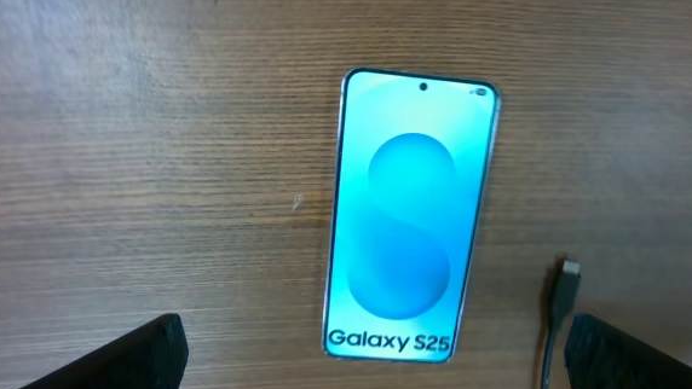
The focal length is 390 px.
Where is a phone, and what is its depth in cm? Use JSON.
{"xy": [417, 122], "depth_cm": 18.2}
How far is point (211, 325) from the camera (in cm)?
20.7
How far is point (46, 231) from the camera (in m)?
0.188
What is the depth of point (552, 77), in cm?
19.0
